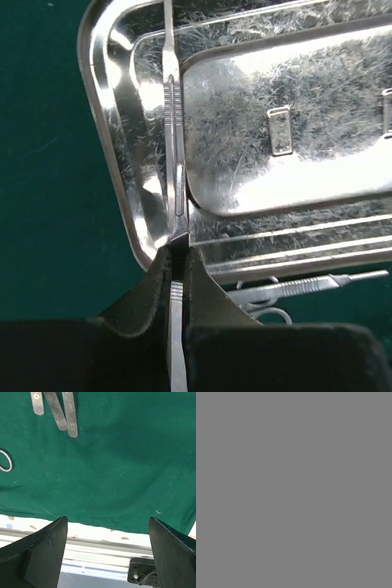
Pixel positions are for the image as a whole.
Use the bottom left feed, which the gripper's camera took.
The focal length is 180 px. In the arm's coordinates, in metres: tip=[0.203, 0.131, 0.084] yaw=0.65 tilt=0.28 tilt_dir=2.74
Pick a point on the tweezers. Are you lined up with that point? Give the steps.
Tweezers: pixel (56, 407)
Spot straight below the gripper: (117, 475)
Gap right in the image: about -0.058 m
Gap up in the image: about 0.071 m
Image right, in the arm's axes = (cos(yaw), sin(yaw)) = (cos(0.65), sin(0.65)) = (0.796, 0.605)
Image up, in the arm's axes = (-sin(yaw), cos(yaw)) = (-0.605, 0.796)
Move = gap right * image right + gap up * image up = -0.058 * (0.796, 0.605) + 0.071 * (-0.605, 0.796) = (-0.089, 0.021) m
Goal = tip + move = (0.203, 0.131) + (-0.089, 0.021) = (0.114, 0.152) m
Distance to move = sqrt((-0.089)^2 + 0.021^2) = 0.091 m
Lined up (within 0.02 m)? 0.091 >= 0.02, so no
